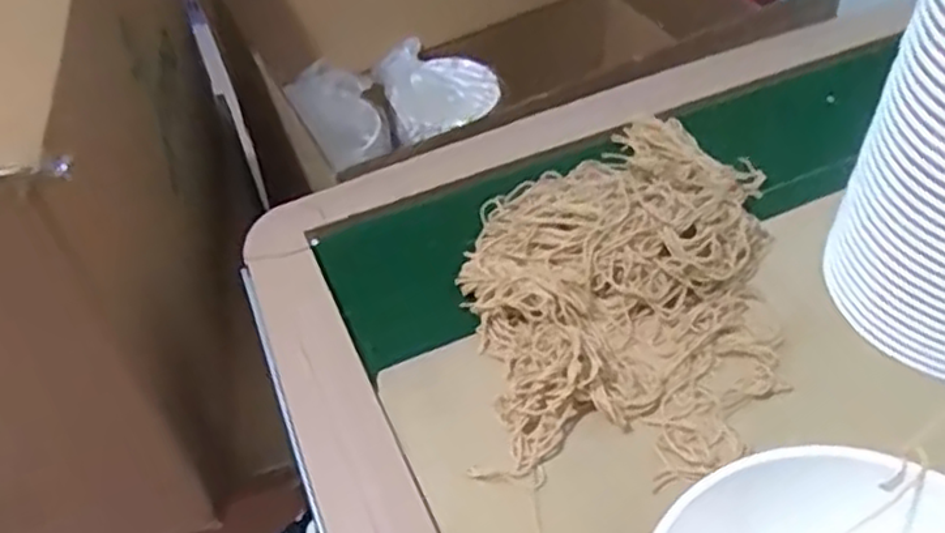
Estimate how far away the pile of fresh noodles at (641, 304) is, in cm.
56.0
